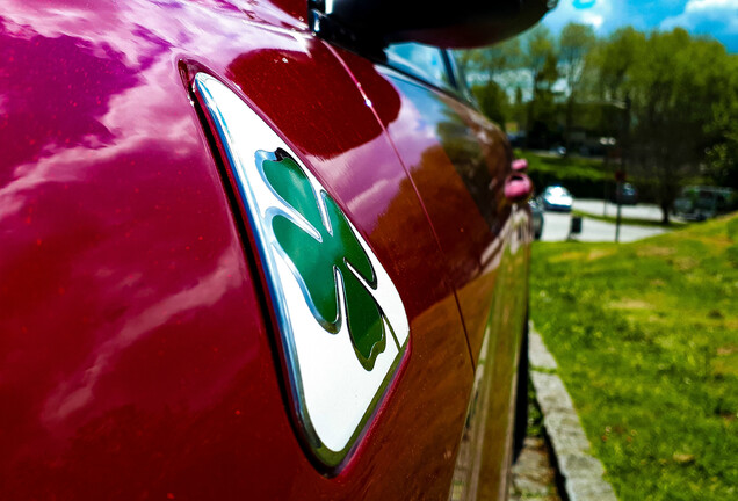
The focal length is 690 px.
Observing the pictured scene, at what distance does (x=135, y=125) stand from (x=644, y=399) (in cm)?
418

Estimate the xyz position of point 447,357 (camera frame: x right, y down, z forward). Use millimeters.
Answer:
(103, 141, 905)

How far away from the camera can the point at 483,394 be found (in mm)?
1274

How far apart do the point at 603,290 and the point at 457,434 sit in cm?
746

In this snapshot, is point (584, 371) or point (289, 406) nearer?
point (289, 406)

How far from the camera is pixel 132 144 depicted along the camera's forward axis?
568 mm

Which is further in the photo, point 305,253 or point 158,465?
point 305,253

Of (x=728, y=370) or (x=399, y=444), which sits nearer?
(x=399, y=444)

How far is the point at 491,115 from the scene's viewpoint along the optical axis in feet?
147

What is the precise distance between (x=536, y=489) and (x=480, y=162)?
78.1 inches

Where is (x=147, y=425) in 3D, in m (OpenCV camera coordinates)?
(-0.15, 0.12, 0.46)

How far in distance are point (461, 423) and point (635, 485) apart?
2532 millimetres

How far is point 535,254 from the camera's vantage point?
1278cm

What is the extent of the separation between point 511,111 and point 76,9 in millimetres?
56149

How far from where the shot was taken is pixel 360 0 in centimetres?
116

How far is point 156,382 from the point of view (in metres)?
0.48

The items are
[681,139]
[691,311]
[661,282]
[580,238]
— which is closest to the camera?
[691,311]

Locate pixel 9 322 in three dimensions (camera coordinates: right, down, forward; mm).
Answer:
(-225, 45, 433)

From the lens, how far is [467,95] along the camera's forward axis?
9.60 ft

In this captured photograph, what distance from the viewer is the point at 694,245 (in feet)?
29.8

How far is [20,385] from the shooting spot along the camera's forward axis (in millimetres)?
419

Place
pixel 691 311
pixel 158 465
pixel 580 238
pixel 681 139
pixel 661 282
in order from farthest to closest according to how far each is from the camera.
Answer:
pixel 681 139, pixel 580 238, pixel 661 282, pixel 691 311, pixel 158 465

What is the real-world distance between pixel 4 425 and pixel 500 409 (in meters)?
1.34
